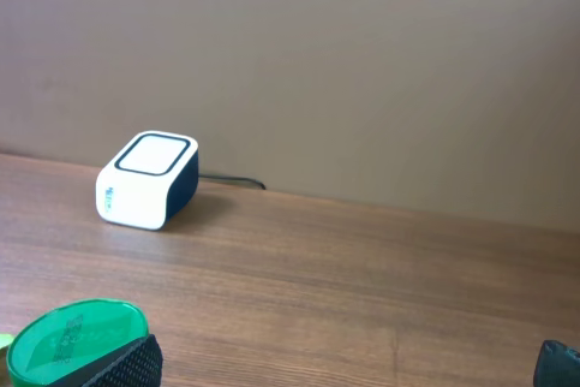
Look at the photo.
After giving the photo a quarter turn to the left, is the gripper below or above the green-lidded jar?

above

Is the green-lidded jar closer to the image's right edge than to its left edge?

no

